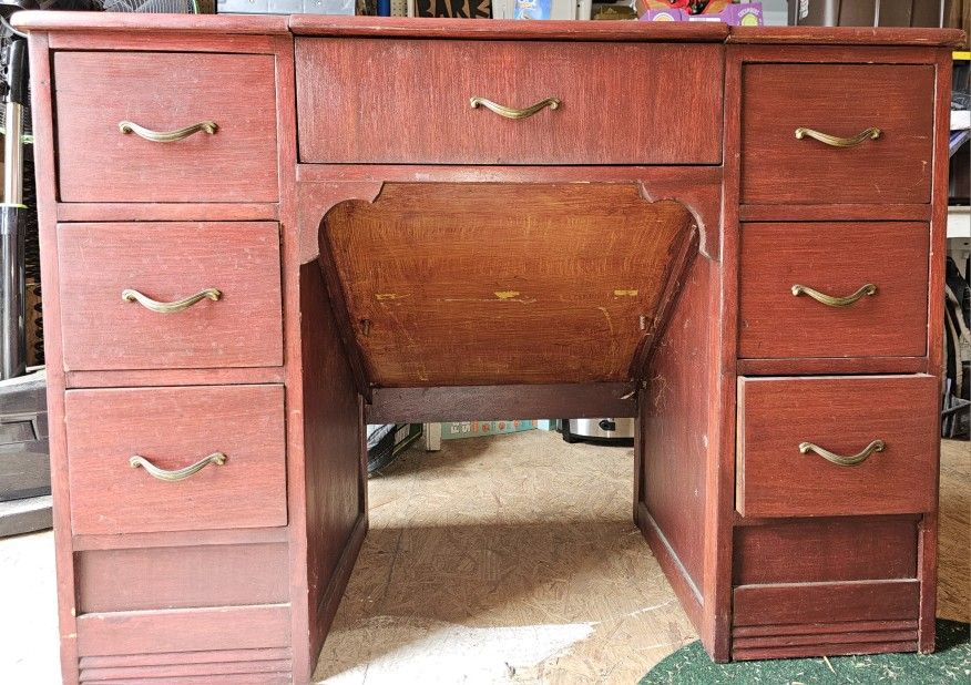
farther from lens, the desk side panel at (328, 458) or the brass drawer pull at (167, 134)	desk side panel
the wooden slat at (500, 402)/the drawer front at (506, 74) farther from lens	wooden slat
the drawer front at (506, 74) / the brass drawer pull at (167, 134) larger	drawer front
the wooden slat at (500, 402) span (centimeters)	43.7
estimated 3D distance, the wooden slat at (500, 402) to the brass drawer pull at (167, 134) (centimeters)	65.1
